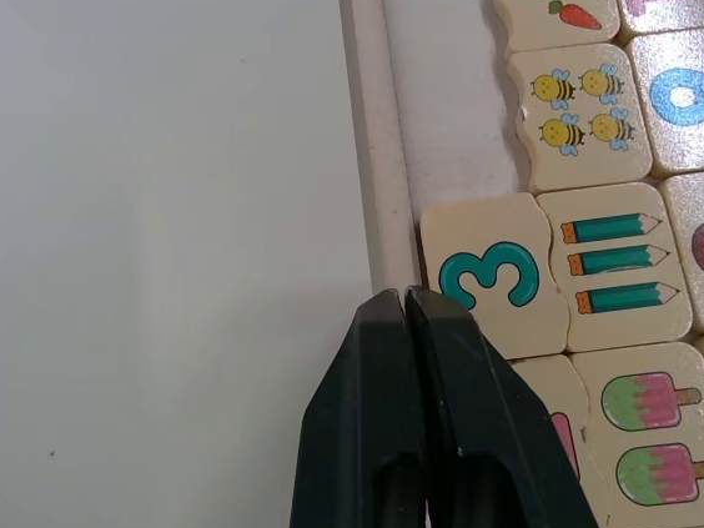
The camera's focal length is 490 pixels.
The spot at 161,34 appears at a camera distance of 13.0 centimetres.
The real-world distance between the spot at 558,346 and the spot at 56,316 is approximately 11.5 centimetres.
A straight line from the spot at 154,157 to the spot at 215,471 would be 7.6 centimetres long.
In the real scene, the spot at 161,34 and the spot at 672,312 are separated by 14.2 centimetres, point to point.
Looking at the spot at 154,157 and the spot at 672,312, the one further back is the spot at 154,157.
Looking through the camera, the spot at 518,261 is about 10.7 centimetres away.
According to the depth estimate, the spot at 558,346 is 10.3 centimetres from the camera.
